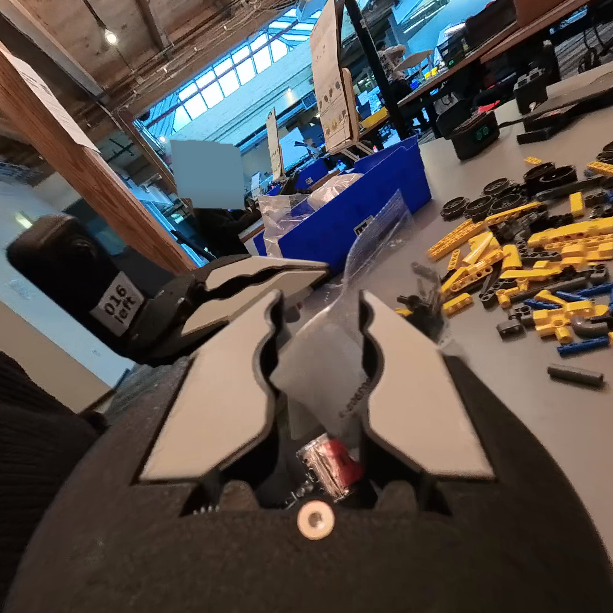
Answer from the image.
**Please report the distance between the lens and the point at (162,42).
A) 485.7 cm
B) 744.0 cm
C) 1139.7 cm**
A

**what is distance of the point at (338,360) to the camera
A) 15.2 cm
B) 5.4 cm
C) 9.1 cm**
A

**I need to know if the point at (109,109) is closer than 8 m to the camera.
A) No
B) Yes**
B

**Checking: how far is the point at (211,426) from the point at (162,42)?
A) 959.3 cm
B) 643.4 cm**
B

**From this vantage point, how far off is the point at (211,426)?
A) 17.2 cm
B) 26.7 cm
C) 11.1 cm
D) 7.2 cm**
D

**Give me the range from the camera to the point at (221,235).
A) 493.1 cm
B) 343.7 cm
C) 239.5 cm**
C

